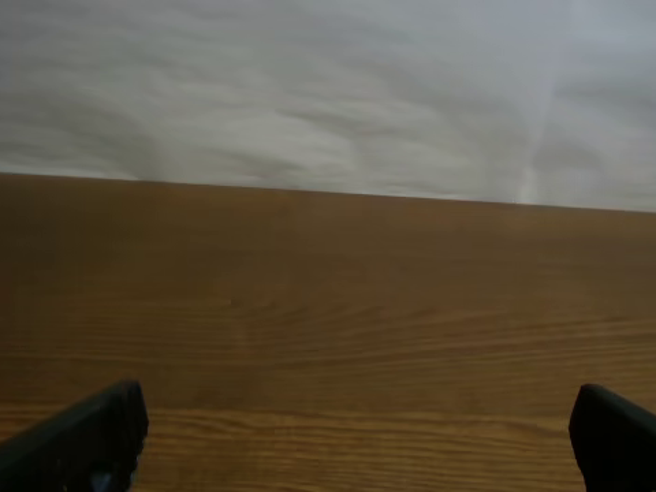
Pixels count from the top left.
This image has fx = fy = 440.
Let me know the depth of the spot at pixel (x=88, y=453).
0.084 m.
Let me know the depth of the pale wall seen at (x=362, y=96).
0.585 m.
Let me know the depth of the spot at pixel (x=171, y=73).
0.586 m.
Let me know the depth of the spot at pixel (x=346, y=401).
0.321 m.
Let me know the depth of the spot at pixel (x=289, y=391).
0.328 m.
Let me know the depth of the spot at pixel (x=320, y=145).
0.623 m.
